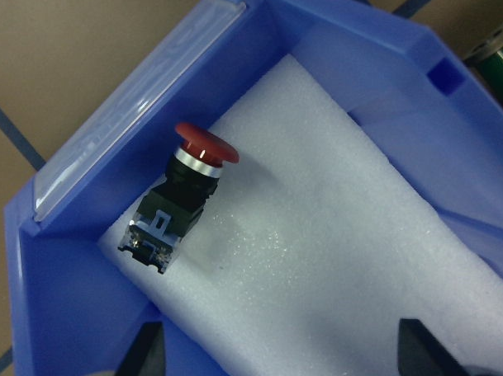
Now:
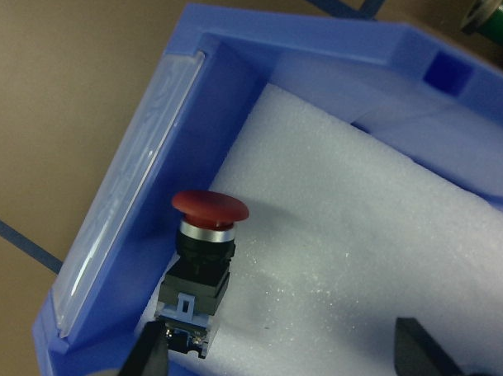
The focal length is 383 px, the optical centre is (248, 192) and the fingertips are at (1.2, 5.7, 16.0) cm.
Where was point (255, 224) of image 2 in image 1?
[238, 174]
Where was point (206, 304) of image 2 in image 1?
[179, 226]
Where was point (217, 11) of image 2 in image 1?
out of view
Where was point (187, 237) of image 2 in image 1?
[180, 162]
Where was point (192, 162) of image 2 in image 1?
[201, 100]
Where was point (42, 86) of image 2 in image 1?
out of view
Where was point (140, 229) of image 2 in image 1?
[138, 143]
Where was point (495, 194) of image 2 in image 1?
[445, 207]
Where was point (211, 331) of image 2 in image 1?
[174, 254]
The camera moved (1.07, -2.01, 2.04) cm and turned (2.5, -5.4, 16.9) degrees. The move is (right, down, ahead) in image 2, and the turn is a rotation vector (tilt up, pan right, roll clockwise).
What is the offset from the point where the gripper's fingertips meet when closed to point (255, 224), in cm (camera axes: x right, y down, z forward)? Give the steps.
Match in image 1: (238, 174)
Lens distortion: small
Corrected for the turn = (238, 174) rotated by (-2.5, 5.4, -16.9) degrees = (271, 189)
Disparity in y = 189 - 224 = -35 px
Pixels from centre = 189 - 192 = -3 px
Depth = (focal length × move down - pixels from centre × move ahead) / disparity = (383 × (-2.01) - (-3) × 2.04) / (-35) = (-769.83 - (-6.12)) / (-35) = -763.71 / (-35) = 21.8 cm
Right of the camera = (x - centre x) × depth / focal length = (255 - 248) × 21.8 / 383 = 0.4 cm
Down from the camera = (y - centre y) × depth / focal length = (224 - 192) × 21.8 / 383 = 1.8 cm
Offset = (right, down, depth) - fingertips = (0.4, 1.8, 21.8) - (1.2, 5.7, 16.0) = (-0.8, -3.9, 5.8) cm
Between the fingers? no
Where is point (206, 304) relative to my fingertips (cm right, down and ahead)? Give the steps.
Match in image 1: (179, 226)
Lens distortion: small
Corrected for the turn = (179, 226) rotated by (-2.5, 5.4, -16.9) degrees = (230, 255)
Disparity in y = 255 - 304 = -49 px
Pixels from centre = 255 - 192 = 63 px
Depth = (focal length × move down - pixels from centre × move ahead) / disparity = (383 × (-2.01) - 63 × 2.04) / (-49) = (-769.83 - 128.52) / (-49) = -898.35 / (-49) = 18.3 cm
Right of the camera = (x - centre x) × depth / focal length = (206 - 248) × 18.3 / 383 = -2.0 cm
Down from the camera = (y - centre y) × depth / focal length = (304 - 192) × 18.3 / 383 = 5.4 cm
Offset = (right, down, depth) - fingertips = (-2.0, 5.4, 18.3) - (1.2, 5.7, 16.0) = (-3.2, -0.3, 2.3) cm
Between the fingers? no
